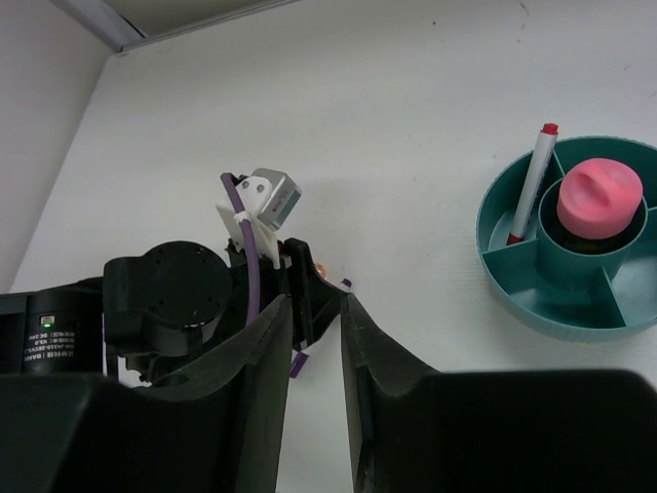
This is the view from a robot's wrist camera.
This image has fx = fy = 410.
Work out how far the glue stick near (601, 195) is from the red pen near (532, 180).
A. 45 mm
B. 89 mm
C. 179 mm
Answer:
B. 89 mm
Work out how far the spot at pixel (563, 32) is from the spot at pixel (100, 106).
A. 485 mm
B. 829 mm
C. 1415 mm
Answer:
B. 829 mm
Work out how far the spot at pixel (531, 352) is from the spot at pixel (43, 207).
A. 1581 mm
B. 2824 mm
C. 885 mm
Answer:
C. 885 mm
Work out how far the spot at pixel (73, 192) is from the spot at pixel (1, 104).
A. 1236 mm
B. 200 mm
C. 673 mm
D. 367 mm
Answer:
B. 200 mm
